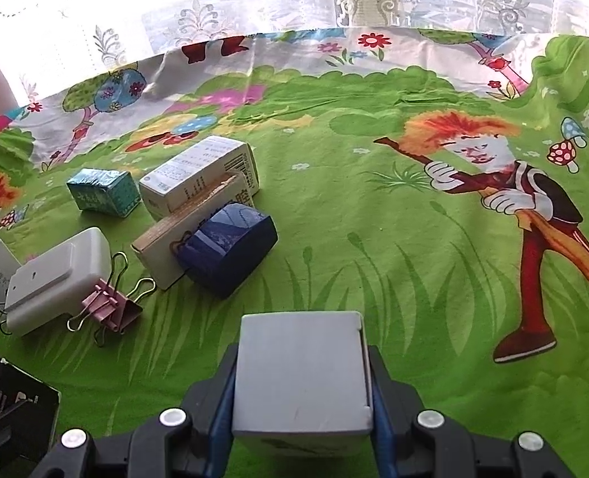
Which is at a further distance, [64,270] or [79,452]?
[64,270]

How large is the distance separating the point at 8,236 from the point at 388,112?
0.428 meters

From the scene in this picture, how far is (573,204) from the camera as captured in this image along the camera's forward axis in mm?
191

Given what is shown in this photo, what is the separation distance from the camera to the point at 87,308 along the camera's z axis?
164 mm

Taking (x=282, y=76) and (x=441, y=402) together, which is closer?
(x=441, y=402)

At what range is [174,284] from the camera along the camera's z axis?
0.193 m

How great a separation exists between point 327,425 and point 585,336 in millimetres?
145

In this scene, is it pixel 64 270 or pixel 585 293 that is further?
pixel 64 270

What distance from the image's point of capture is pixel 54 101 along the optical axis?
488 millimetres

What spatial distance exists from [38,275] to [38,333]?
4.0cm

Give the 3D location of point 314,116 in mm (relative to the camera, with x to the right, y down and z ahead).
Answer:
(19, -122, 327)

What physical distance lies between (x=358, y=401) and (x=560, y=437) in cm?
10.1

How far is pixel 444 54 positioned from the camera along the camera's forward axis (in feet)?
1.230

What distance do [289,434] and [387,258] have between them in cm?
12.1

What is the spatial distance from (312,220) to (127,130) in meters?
0.340

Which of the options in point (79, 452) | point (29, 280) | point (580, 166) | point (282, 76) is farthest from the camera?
point (282, 76)

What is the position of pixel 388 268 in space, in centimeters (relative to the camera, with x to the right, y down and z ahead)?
(4.9, 1.5, 17.7)

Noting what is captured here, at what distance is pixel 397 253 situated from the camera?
18.5cm

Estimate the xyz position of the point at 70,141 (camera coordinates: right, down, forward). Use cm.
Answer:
(-34.5, -15.6, 43.6)

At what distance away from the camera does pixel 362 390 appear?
0.300 feet

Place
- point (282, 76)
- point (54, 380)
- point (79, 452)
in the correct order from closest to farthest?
point (79, 452)
point (54, 380)
point (282, 76)

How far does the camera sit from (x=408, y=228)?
19.8cm

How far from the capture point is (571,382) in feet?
0.363
